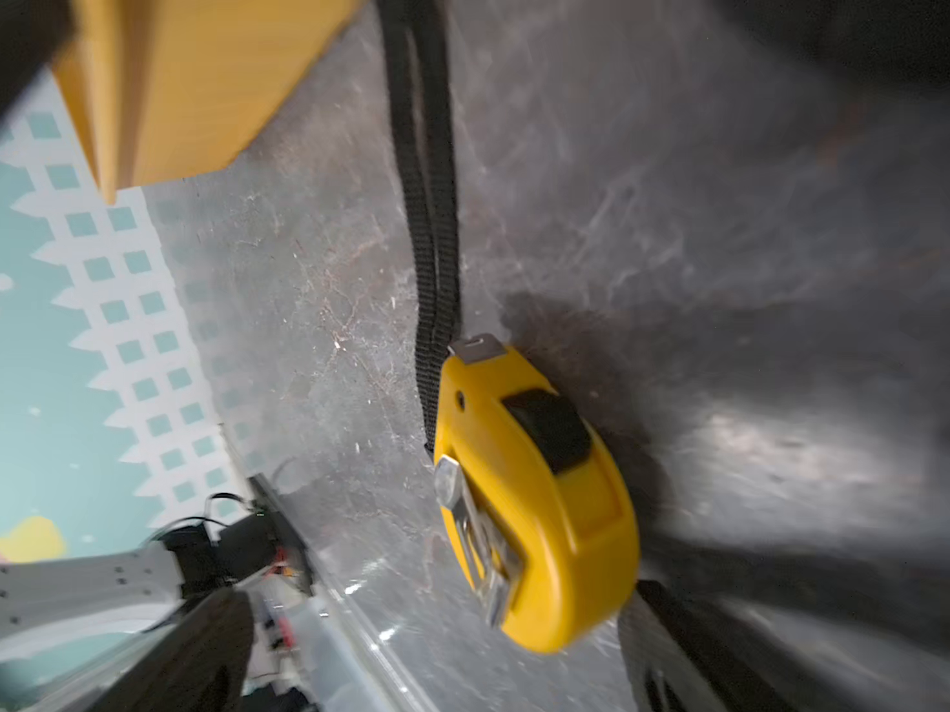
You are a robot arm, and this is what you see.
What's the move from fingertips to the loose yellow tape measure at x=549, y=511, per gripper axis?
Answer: Approximately 0.7 inches to the right, 1.5 inches up and 0.3 inches back.
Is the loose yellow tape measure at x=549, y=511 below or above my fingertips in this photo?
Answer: In the photo, the loose yellow tape measure at x=549, y=511 is above the fingertips.
